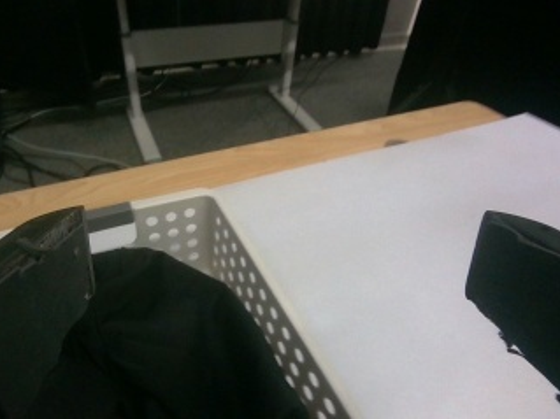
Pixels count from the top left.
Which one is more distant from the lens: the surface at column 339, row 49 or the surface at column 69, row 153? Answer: surface at column 339, row 49
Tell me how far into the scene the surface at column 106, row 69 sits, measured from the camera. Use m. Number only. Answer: 1.92
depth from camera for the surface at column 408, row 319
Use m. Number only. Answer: 0.33
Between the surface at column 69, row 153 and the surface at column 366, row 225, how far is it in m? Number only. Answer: 1.44
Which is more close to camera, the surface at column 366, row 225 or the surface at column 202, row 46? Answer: surface at column 366, row 225
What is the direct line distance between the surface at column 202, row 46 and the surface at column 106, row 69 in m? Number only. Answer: 0.63
